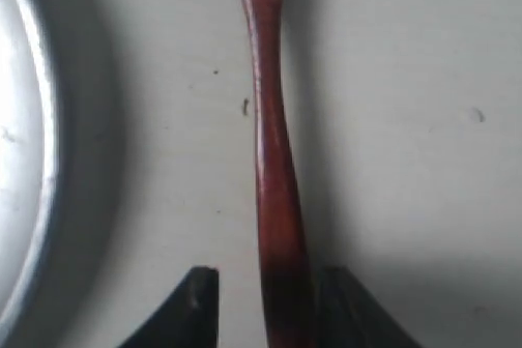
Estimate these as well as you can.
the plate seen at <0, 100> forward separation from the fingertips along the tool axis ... 4.0cm.
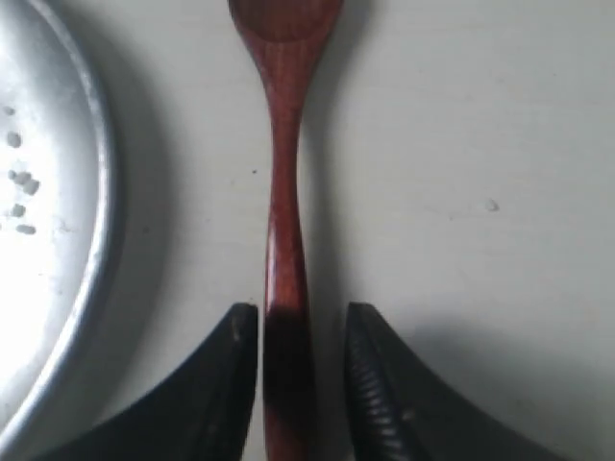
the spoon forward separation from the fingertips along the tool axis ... 6.0cm.
